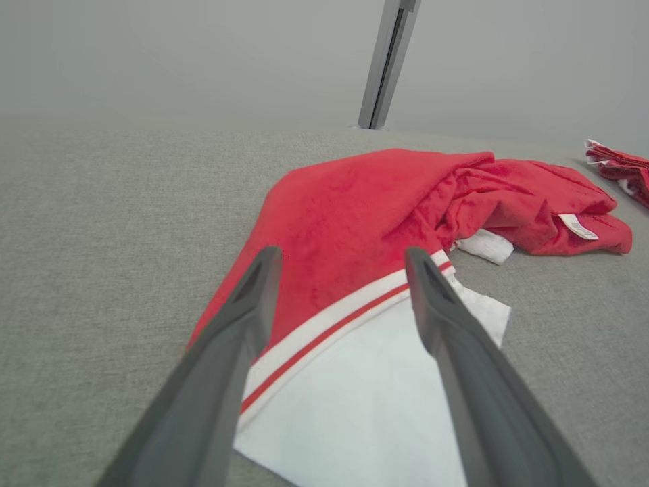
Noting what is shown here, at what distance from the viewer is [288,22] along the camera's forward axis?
1.882 ft

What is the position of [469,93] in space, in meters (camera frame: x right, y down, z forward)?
(0.329, -0.343, 0.709)

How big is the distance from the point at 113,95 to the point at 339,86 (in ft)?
1.393

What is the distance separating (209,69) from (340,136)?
36.8cm

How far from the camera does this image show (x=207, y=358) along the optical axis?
0.232 ft

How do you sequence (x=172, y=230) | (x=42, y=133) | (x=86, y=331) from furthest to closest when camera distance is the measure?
1. (x=42, y=133)
2. (x=172, y=230)
3. (x=86, y=331)

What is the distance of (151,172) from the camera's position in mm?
284

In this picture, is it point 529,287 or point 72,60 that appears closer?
point 529,287

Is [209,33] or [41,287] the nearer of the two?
[41,287]

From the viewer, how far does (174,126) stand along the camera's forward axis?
14.26 inches

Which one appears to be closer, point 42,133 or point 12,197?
point 12,197

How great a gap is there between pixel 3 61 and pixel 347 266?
28.90 inches

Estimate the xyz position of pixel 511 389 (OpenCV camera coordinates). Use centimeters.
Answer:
(3.5, 2.8, 6.0)

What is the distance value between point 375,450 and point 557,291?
0.189 m

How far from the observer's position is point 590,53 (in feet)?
2.190

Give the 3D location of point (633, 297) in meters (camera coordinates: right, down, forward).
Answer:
(0.257, 0.046, 0.248)

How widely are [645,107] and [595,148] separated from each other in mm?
627

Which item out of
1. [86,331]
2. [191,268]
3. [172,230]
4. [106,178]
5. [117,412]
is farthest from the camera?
[106,178]

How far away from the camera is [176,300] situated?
0.196 metres

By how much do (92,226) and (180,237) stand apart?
57 mm

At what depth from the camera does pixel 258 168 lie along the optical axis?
30.8cm

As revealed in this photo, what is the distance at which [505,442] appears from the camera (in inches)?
2.12

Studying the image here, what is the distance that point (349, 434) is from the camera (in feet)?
0.510
